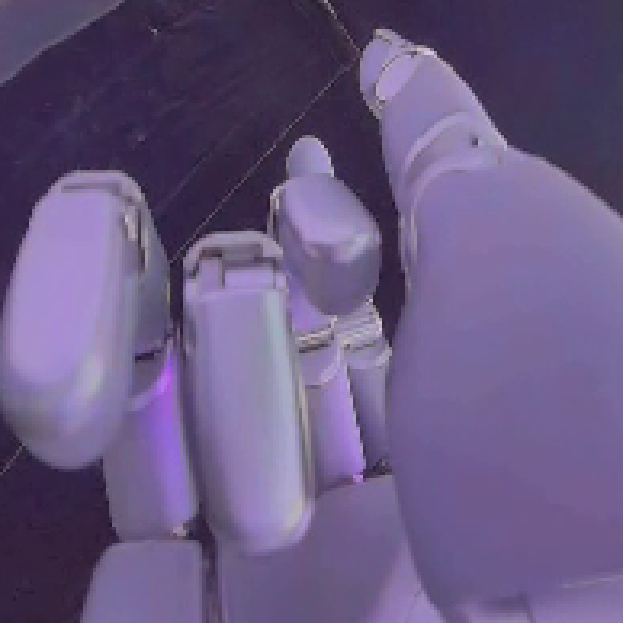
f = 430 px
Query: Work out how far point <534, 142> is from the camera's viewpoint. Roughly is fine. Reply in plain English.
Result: The scene depth at point <534, 142> is 0.90 m.
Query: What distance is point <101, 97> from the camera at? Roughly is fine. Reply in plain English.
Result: The estimated depth of point <101, 97> from the camera is 0.71 m.
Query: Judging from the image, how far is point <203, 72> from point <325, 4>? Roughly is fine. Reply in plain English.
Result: A string stretched from point <203, 72> to point <325, 4> would measure 0.33 m.
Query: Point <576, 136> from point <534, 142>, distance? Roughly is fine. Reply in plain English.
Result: The distance of point <576, 136> from point <534, 142> is about 0.11 m.
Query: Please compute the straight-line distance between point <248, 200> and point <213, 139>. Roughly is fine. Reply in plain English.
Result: Between point <248, 200> and point <213, 139>, the distance is 0.11 m.
